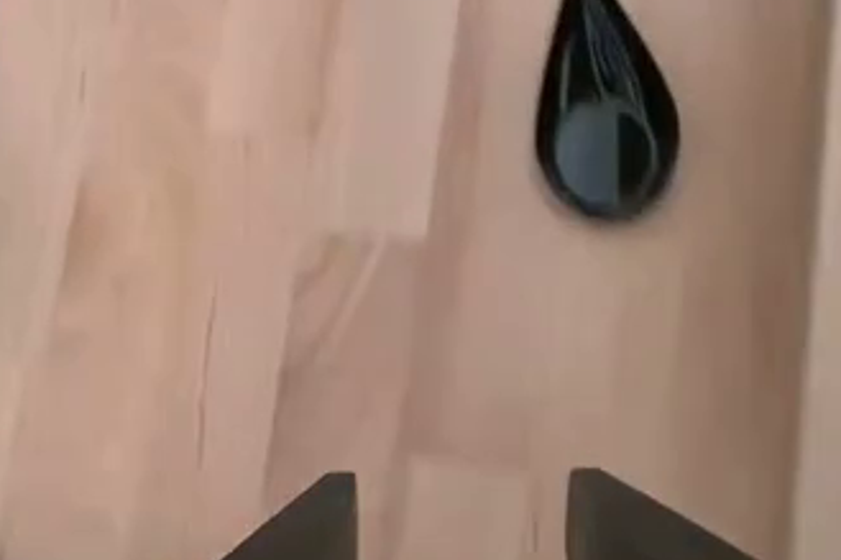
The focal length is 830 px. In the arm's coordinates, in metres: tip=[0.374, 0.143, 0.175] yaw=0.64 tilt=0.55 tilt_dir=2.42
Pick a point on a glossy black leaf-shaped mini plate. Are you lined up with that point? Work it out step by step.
Glossy black leaf-shaped mini plate: at (609, 116)
Where the gripper would land: (487, 512)
Error right in the picture ≈ 0.046 m
Error up in the picture ≈ 0.140 m
Picture right, in the arm's axes = (cos(yaw), sin(yaw)) = (cos(0.64), sin(0.64)) = (0.802, 0.597)
Picture up, in the arm's axes = (-sin(yaw), cos(yaw)) = (-0.597, 0.802)
Move = error right * picture right + error up * picture up = 0.046 * (0.802, 0.597) + 0.140 * (-0.597, 0.802) = (-0.047, 0.140) m
New position = tip + move = (0.374, 0.143) + (-0.047, 0.140) = (0.327, 0.283) m
Distance to move = sqrt((-0.047)^2 + 0.140^2) = 0.148 m
Lined up (within 0.02 m)? 0.148 >= 0.02, so no
